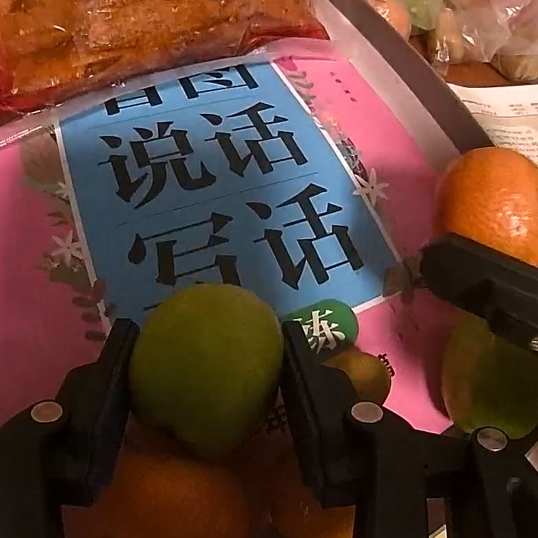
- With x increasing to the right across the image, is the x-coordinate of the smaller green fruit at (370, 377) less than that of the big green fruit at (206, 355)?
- no
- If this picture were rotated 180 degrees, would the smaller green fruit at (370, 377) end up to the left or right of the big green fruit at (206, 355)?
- left
